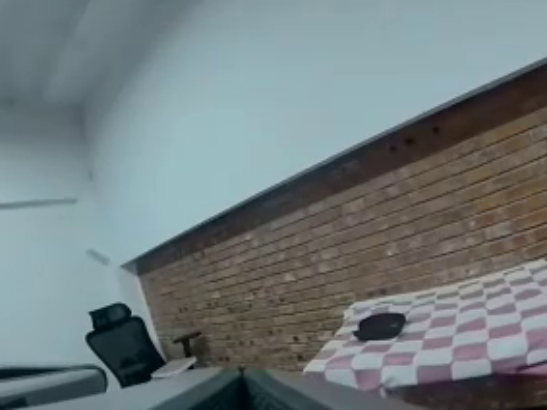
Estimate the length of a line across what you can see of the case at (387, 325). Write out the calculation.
True span ≈ 14.9 cm
Endpoints: (357, 328), (404, 324)
Span in the image = √((404 − 357)² + (328 − 324)²) = 47 px
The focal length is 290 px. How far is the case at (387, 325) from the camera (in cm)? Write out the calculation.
Distance = focal length × true span / span in the image = 290 × 14.9 / 47 = 91.9 cm
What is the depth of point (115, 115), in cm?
230.3
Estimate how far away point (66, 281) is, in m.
2.254
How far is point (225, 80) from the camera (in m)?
1.511
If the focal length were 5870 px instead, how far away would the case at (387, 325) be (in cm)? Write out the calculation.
Distance = focal length × true span / span in the image = 5870 × 14.9 / 47 = 1860.9 cm
